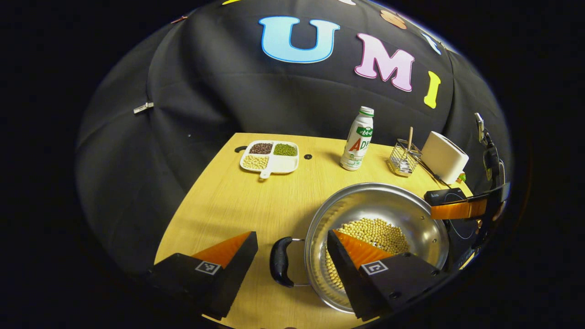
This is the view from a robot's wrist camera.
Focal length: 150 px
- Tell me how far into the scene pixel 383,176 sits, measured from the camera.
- Close to 39.7 centimeters.
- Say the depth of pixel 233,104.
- Estimated at 50.0 centimeters.
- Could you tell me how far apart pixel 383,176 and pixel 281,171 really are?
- My estimate is 31.5 centimeters.
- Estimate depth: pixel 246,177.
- Estimated at 35.5 centimeters.
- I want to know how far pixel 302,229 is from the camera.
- Roughly 24.8 centimeters.
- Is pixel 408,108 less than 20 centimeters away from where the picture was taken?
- no
